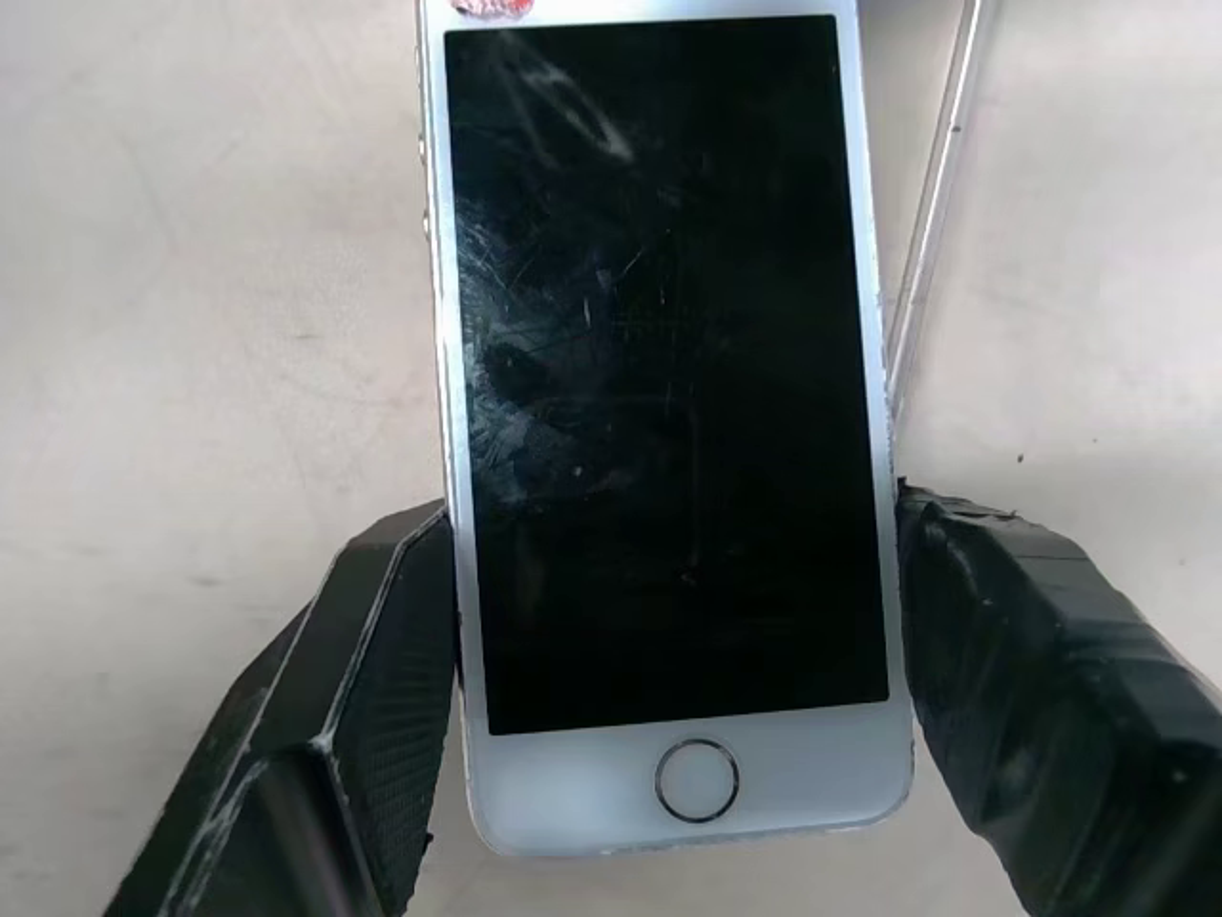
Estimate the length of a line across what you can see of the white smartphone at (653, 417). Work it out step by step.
True size ~ 5.2 cm
Edges: (446, 431), (884, 402)
Size in pixels = sqrt((884 - 446)**2 + (431 - 402)**2) = 439 px
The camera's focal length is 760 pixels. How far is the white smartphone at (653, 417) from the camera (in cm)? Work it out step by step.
Depth = focal length * true size / size in pixels = 760 * 5.2 / 439 = 9.0 cm
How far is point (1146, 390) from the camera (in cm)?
11.3
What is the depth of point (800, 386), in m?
0.089
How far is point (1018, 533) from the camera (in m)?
0.077
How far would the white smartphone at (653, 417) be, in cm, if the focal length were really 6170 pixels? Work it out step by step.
Depth = focal length * true size / size in pixels = 6170 * 5.2 / 439 = 73.1 cm
